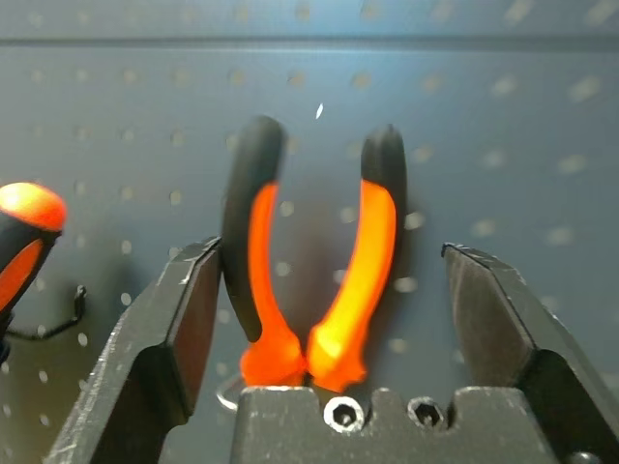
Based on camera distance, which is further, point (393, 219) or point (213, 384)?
point (213, 384)

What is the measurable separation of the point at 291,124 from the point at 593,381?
5.00 inches

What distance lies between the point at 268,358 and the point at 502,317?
0.080 meters

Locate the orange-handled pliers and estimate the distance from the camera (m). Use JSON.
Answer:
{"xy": [372, 221], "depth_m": 0.131}

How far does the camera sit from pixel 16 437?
8.32 inches

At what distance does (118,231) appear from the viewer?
0.182 m

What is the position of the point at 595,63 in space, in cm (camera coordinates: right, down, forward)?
(10.0, -5.7, 13.0)

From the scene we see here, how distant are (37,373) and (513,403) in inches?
9.10

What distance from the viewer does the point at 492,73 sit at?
5.43 inches

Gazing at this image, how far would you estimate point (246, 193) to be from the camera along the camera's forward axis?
11.6cm

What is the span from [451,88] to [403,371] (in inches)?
4.36

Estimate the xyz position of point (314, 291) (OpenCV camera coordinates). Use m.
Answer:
(0.004, 0.025, 0.159)

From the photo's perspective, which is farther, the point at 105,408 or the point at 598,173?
the point at 598,173

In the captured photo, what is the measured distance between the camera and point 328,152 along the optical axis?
15.4 cm

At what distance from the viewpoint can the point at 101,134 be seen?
0.181 meters

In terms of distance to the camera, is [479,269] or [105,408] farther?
[479,269]

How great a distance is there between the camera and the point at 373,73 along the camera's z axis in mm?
148

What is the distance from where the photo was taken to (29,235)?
5.21 inches
